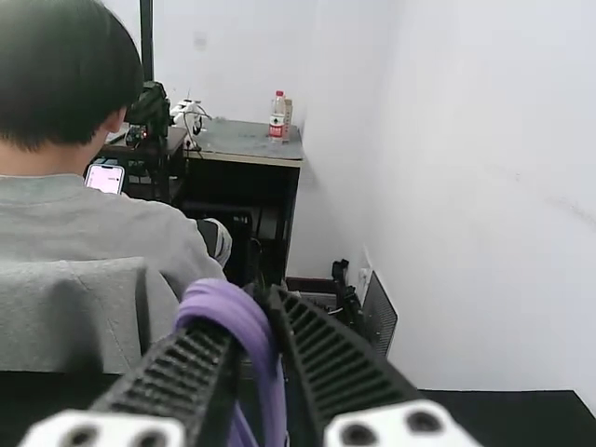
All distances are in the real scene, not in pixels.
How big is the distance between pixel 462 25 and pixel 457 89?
0.151m

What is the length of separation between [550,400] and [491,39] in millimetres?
688

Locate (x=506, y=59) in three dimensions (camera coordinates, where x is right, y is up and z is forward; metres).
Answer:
(0.413, 0.307, 0.813)

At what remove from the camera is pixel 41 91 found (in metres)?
0.498

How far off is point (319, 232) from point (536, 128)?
1.259m

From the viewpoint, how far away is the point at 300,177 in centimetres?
183.0

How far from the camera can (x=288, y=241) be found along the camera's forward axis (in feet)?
6.443

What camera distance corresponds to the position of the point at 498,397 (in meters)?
0.558

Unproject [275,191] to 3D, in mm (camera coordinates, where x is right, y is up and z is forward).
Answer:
(-75, 126, 1924)

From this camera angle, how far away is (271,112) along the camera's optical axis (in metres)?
1.786

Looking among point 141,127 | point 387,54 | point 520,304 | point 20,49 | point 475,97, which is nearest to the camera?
point 20,49

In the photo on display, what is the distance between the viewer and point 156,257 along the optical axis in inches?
23.12

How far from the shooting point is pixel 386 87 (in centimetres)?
157.1

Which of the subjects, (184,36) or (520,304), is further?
(184,36)

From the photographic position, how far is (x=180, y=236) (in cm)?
63.2

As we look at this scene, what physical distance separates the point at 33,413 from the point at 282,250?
1.572 metres

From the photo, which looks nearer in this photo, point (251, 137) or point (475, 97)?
point (475, 97)

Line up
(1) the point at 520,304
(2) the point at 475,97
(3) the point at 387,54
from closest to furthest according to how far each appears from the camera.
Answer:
(1) the point at 520,304
(2) the point at 475,97
(3) the point at 387,54

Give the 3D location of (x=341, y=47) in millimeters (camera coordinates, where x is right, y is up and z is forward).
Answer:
(194, 669, 1644)

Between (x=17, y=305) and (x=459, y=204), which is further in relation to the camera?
(x=459, y=204)

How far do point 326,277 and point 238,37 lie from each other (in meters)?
1.138

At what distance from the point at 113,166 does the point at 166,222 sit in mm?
554

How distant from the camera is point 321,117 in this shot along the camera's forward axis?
174.1 cm
